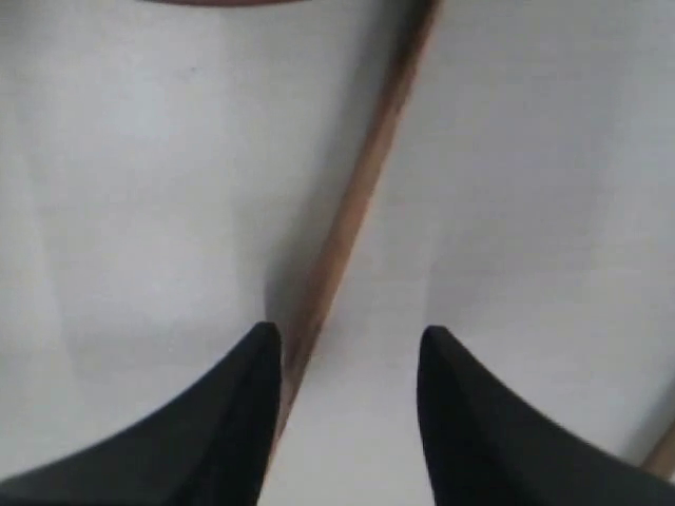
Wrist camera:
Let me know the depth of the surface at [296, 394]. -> 14.0 centimeters
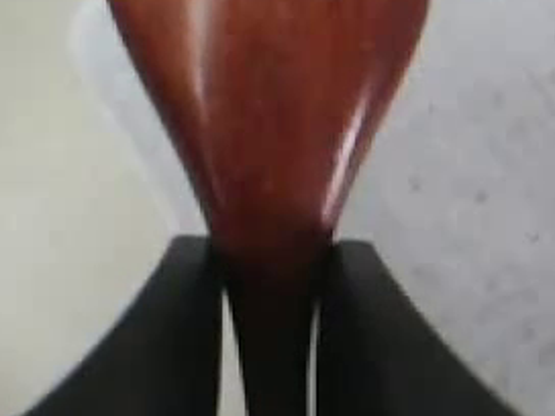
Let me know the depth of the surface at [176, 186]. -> 34.0 centimeters
